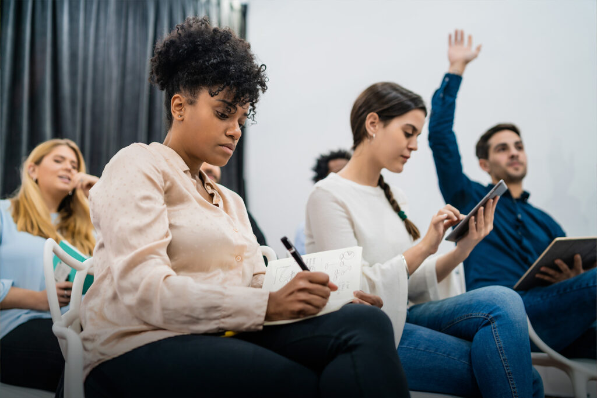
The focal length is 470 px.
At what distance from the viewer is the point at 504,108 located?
2.21 m

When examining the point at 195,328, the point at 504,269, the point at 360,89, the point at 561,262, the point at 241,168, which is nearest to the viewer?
the point at 195,328

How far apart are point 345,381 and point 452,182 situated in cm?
135

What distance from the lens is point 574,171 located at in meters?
2.04

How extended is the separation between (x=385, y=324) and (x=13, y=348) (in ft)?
3.51

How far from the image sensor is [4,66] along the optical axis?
2.48m

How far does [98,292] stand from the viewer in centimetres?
75

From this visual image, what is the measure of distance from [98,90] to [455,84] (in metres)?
2.02

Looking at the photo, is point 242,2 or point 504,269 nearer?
point 504,269

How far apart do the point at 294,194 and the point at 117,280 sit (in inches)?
86.7

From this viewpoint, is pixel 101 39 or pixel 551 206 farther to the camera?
pixel 101 39

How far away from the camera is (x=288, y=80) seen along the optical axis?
2854 millimetres

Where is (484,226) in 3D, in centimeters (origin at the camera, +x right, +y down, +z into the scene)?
(48, 7, 121)

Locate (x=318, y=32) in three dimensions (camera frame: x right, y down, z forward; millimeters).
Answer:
(112, -957, 2688)

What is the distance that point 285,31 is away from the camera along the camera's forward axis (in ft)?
9.26

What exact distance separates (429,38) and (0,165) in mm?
2287

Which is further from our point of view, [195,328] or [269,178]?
[269,178]

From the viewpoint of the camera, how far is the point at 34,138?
2.58 metres

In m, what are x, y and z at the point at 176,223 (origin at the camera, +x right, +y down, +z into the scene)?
(-0.20, 0.04, 0.78)

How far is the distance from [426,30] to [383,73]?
0.30 meters

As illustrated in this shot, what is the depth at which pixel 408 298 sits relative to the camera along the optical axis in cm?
135

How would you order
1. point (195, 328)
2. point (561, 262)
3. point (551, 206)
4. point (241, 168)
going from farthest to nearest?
point (241, 168), point (551, 206), point (561, 262), point (195, 328)

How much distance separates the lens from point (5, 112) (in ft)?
8.11
